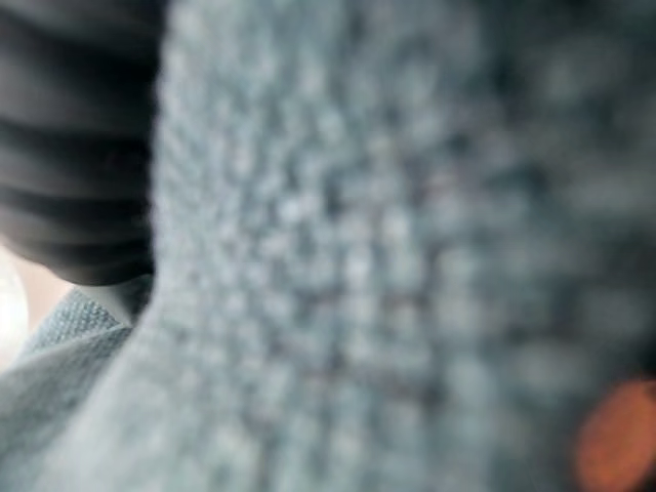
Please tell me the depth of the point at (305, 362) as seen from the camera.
0.078 metres.
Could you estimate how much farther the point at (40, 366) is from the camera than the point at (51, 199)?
0.029 metres.
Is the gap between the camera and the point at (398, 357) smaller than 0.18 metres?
Yes.
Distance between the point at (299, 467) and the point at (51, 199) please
0.073 metres.
